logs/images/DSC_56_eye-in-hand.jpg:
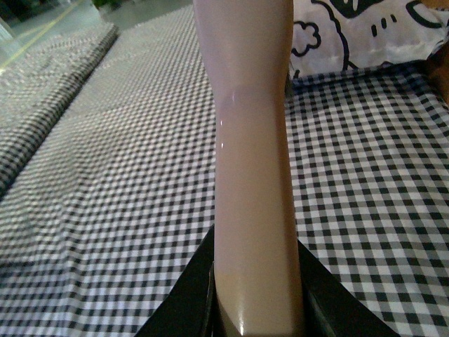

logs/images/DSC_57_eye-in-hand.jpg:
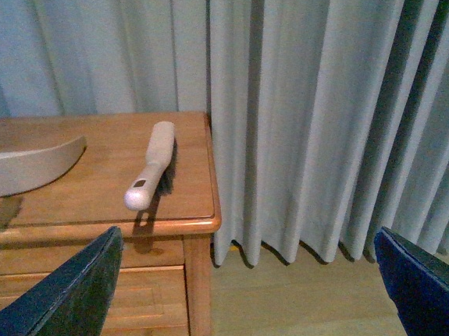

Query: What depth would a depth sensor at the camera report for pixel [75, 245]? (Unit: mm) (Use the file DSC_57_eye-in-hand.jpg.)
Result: 439 mm
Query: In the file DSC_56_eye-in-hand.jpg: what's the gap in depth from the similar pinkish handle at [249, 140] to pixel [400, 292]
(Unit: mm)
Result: 228 mm
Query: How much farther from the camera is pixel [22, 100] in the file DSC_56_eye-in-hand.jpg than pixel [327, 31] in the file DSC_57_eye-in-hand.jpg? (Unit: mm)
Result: 331 mm
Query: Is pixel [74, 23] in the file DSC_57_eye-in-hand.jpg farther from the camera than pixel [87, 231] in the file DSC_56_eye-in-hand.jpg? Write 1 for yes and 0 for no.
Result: 1
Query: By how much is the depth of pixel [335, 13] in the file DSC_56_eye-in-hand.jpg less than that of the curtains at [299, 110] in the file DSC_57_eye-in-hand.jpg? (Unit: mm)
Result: 322 mm
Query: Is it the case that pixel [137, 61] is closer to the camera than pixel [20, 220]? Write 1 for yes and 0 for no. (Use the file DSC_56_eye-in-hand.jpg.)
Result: 0
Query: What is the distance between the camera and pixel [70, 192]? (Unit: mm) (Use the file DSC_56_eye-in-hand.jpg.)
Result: 654 mm
